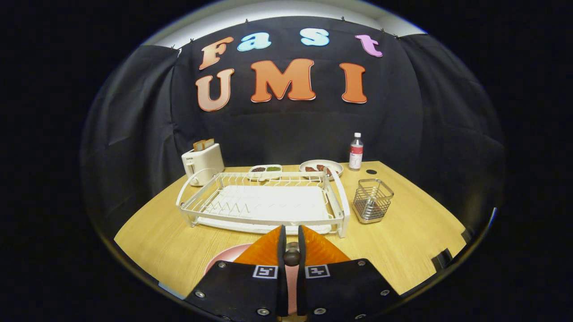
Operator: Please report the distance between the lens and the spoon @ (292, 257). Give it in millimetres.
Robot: Maybe 88 millimetres.
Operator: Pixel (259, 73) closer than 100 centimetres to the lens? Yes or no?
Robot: yes
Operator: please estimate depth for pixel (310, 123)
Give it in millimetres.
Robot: I'd say 748 millimetres.
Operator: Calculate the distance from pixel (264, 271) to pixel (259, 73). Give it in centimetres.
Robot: I'd say 89.0 centimetres.
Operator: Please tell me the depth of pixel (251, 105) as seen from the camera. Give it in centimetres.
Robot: About 72.0 centimetres.
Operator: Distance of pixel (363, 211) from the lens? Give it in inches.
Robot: Somewhere near 11.7 inches.
